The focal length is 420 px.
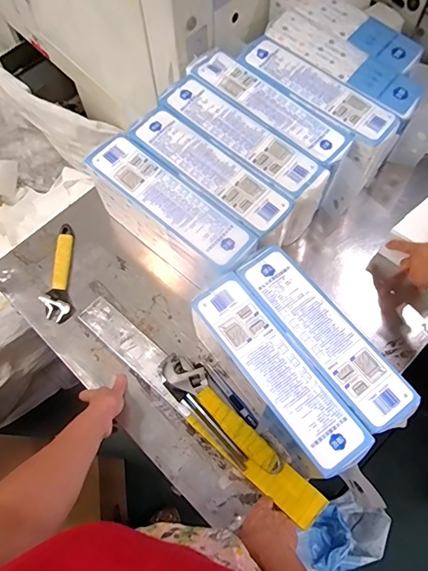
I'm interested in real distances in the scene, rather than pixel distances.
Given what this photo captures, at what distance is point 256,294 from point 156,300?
0.786 feet

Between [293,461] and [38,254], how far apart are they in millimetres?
623

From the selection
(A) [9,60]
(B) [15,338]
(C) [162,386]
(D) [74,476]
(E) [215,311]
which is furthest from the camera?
(A) [9,60]

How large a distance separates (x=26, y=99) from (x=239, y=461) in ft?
4.312

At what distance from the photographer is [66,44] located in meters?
1.266

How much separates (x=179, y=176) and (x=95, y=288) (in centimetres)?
27.2

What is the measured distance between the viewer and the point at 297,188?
729 millimetres

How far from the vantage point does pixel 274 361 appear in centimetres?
60.4

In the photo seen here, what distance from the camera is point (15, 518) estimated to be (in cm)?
43.1

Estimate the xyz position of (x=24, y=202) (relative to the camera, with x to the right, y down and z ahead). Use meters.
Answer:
(-0.700, -0.302, 1.615)

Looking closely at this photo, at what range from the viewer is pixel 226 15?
0.875m

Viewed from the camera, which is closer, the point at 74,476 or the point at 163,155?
the point at 74,476

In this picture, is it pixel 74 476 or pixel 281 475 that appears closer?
pixel 74 476

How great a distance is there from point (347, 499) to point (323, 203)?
90.6 cm

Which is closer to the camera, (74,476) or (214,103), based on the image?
(74,476)

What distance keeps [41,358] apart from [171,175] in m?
0.700

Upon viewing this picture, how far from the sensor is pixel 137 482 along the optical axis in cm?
133.9

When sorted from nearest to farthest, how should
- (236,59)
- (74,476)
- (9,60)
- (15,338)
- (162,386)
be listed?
(74,476) < (162,386) < (236,59) < (15,338) < (9,60)

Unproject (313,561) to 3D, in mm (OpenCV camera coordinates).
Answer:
(283, 781, 1131)

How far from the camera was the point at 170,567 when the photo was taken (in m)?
0.268

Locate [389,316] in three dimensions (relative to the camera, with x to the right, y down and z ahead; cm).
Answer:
(33.8, 6.0, 80.4)

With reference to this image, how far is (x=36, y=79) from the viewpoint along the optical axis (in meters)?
1.491

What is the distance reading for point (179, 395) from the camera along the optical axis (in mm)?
709
